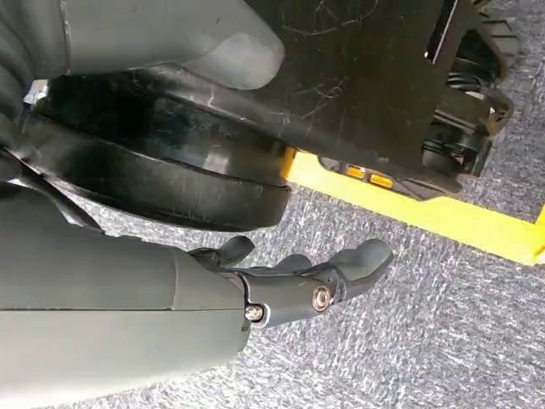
What's the camera's distance to point x=152, y=204, in m? Just the number. Answer: 0.113
What's the camera's distance to point x=518, y=34, in m? Just the number. Answer: 0.380
What's the camera's distance to point x=418, y=296, in m? Just the number. Answer: 0.409
What's the camera's distance to point x=394, y=161, in m? Just the number. Answer: 0.153
What's the camera's distance to point x=91, y=121, in m? Just the number. Answer: 0.111
What's the camera's distance to point x=336, y=348, in m? Just the number. Answer: 0.461
Give me the range from the camera to point x=381, y=325. (Unit: m) Just the number. Answer: 0.431
How far from point x=394, y=161 is point x=152, y=204, in m? Just the number. Answer: 0.098
